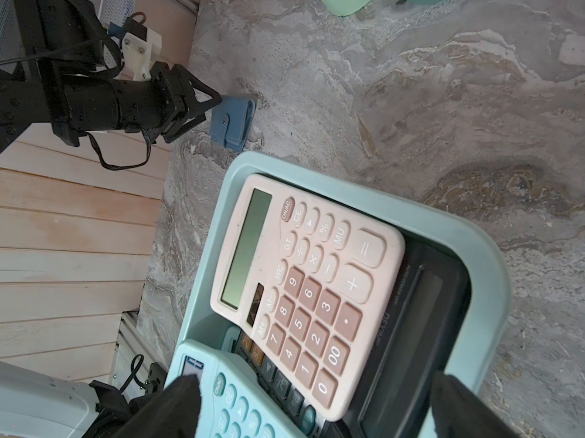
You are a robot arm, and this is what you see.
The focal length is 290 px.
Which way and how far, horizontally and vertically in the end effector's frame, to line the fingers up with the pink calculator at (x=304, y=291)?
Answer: left by 1.0cm, then down by 4.1cm
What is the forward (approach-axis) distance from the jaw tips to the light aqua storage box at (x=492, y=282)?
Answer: ~3.4cm
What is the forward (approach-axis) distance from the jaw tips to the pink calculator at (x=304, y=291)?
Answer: ~9.8cm
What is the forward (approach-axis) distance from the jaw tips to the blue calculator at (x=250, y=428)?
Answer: ~6.5cm
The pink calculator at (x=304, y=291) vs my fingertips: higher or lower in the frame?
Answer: higher
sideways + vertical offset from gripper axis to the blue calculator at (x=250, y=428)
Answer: left by 5.0cm, then down by 13.1cm
